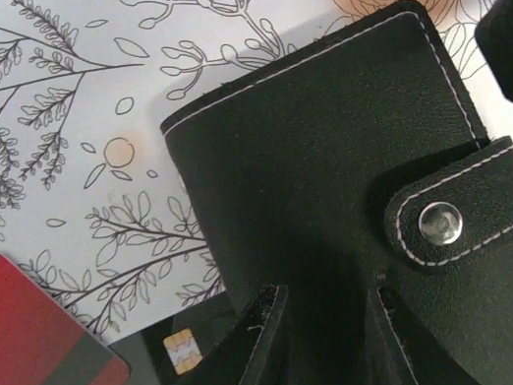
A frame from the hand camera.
Q: Tell me how far into the scene the red card at (5,342) sits, measured from the camera. A rough figure will do. Answer in a sentence.
A: The red card at (5,342) appears at a camera distance of 12 cm.
Q: the black card holder at (335,141) relative to the jaws, all three axes please
A rough figure will do. Answer in a sentence.
A: The displacement from the fingertips to the black card holder at (335,141) in the end-effector frame is 0 cm right, 3 cm up and 2 cm forward.
Q: The red card at (5,342) is the target. How far do I shift sideways and vertically to align? A rough figure will do. Answer in a sentence.
A: Lining the jaws up with the red card at (5,342) requires a translation of 9 cm left and 3 cm down.
